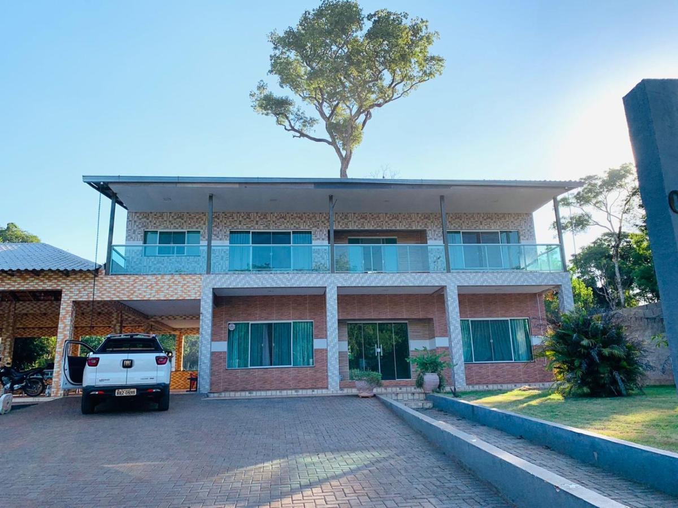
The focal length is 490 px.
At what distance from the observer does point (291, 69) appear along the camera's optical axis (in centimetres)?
2292

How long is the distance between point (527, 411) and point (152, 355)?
7.16m

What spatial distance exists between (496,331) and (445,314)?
6.55 ft

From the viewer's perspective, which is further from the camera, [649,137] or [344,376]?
[344,376]

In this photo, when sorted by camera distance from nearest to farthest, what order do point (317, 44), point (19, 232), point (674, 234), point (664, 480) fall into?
point (674, 234)
point (664, 480)
point (317, 44)
point (19, 232)

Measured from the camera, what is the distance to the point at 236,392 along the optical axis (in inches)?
586

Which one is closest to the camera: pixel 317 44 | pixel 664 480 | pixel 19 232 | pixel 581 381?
pixel 664 480

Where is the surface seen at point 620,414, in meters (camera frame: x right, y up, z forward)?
(4.17, -2.38, 7.25)

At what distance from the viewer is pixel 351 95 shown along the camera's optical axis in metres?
23.1

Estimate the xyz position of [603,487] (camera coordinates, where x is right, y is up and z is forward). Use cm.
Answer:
(233, -207, 432)

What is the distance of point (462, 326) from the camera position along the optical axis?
16234 mm

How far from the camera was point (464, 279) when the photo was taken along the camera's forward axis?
15.0m

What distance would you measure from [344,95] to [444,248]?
36.0 ft

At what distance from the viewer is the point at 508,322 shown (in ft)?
54.4

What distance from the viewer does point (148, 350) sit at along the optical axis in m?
10.1

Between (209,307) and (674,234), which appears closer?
(674,234)

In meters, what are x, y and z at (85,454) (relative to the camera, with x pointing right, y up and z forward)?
(-3.29, -2.61, 6.36)

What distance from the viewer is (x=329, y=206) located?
15680mm

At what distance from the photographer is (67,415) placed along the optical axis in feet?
33.0

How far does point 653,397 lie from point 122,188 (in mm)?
14040

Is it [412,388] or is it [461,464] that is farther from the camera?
[412,388]

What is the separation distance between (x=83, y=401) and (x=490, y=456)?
864 centimetres

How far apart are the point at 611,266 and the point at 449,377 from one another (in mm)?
17593
